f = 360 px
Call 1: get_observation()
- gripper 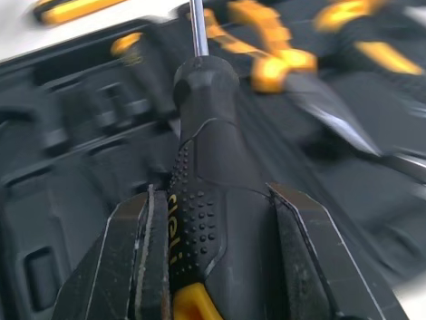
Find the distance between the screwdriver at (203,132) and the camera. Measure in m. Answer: 0.108 m
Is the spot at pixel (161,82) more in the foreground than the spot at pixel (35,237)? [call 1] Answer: no
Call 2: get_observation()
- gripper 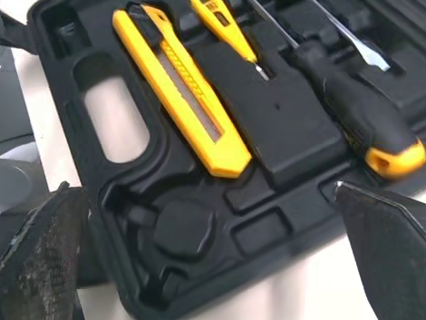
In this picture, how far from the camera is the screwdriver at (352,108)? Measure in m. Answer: 0.170 m
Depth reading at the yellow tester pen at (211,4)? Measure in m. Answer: 0.222 m
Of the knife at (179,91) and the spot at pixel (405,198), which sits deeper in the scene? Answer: the knife at (179,91)
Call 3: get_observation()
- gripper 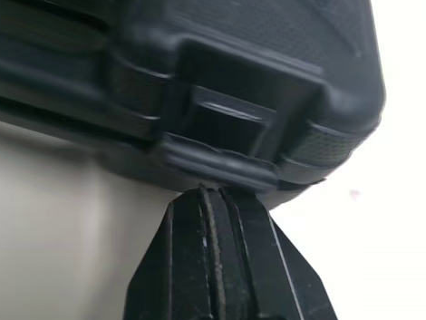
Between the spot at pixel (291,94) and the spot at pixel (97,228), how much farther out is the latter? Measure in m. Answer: 0.031 m
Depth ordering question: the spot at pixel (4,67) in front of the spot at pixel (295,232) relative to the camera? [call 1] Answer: no
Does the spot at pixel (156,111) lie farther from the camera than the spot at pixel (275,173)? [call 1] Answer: yes
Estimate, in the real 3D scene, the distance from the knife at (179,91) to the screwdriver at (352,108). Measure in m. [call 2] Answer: 0.087 m
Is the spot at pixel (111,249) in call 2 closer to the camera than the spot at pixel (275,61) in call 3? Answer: no
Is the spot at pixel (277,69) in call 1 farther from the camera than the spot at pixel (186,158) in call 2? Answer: yes
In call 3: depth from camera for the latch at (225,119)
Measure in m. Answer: 0.073 m
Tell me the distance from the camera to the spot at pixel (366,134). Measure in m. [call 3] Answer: 0.079 m
